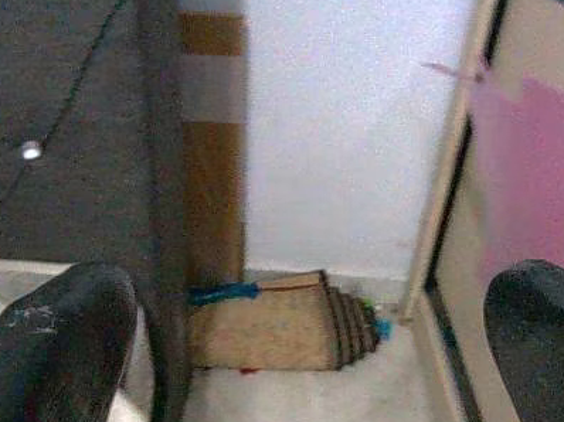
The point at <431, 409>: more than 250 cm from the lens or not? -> No.
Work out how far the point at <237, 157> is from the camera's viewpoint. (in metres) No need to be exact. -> Estimated at 1.01 m.
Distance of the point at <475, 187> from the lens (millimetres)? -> Roughly 926 mm.
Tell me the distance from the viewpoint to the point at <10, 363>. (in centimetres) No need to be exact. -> Estimated at 6 cm.
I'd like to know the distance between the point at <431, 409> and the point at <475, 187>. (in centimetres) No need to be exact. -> roughly 40 cm
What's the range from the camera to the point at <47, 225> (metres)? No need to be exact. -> Roughly 0.68 m from the viewpoint.
